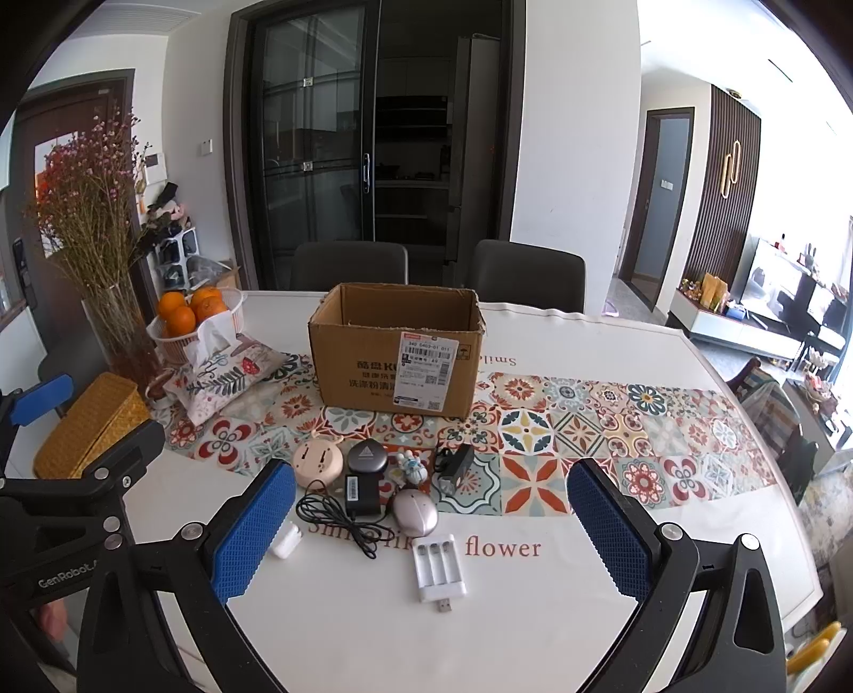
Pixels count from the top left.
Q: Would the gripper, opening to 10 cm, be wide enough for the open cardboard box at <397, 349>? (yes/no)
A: no
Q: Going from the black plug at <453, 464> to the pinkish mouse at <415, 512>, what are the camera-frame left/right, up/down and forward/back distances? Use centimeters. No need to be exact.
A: left: 5 cm, down: 4 cm and back: 6 cm
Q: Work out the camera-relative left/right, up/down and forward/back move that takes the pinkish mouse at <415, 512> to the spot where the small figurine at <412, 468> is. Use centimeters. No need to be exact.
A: left: 1 cm, up: 4 cm and forward: 5 cm
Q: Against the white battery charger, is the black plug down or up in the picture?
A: up
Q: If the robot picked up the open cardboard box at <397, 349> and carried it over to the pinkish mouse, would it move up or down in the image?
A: down
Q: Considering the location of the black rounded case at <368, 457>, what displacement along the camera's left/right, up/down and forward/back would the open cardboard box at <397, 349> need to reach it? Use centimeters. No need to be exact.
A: left: 4 cm, down: 14 cm and back: 3 cm
